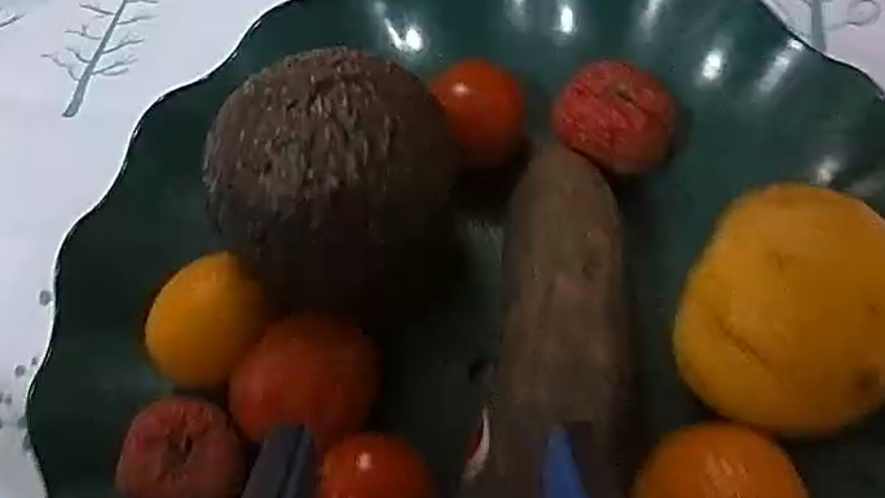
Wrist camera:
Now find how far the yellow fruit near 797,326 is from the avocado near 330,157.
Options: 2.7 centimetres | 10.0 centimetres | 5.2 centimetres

10.0 centimetres

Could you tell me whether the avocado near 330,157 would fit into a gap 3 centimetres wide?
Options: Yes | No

No

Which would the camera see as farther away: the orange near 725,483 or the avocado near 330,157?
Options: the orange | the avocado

the avocado

